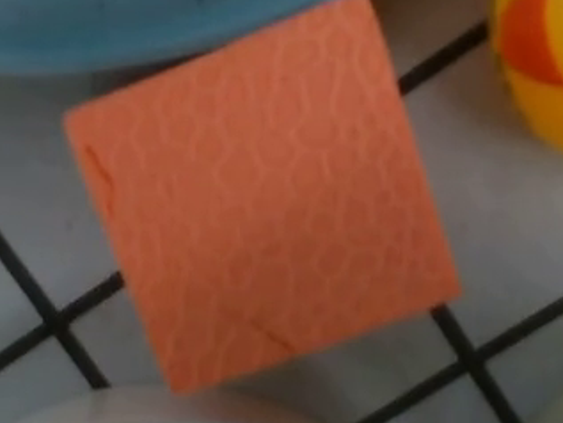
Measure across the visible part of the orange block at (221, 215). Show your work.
Actual size ≈ 4.1 cm
Edges: (116, 256), (415, 141)
Size in pixels = sqrt((415 - 116)^2 + (256 - 141)^2) = 320 px
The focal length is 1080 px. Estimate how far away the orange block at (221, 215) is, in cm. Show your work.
Distance from the camera = focal length * actual size / size in pixels = 1080 * 4.1 / 320 = 13.8 cm
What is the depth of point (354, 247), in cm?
14.2
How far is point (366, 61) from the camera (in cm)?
13.8
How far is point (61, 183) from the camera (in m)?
0.18
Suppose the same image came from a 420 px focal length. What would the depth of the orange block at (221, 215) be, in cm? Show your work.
Distance from the camera = focal length * actual size / size in pixels = 420 * 4.1 / 320 = 5.4 cm
